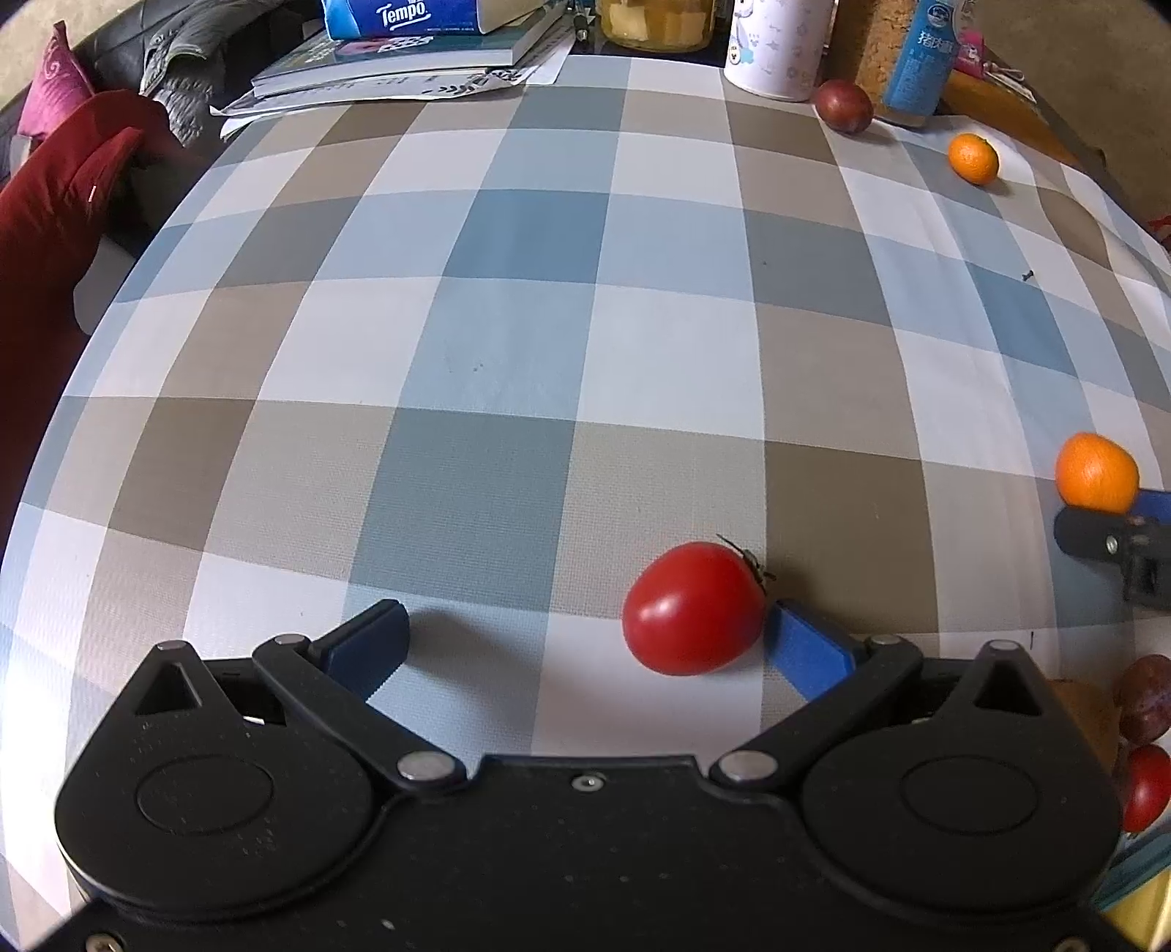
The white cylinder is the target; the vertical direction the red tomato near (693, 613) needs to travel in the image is up.
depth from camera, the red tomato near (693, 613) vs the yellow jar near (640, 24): closer
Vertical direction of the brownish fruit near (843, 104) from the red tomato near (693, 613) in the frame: up
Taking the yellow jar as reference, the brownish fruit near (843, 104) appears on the right side in the photo.
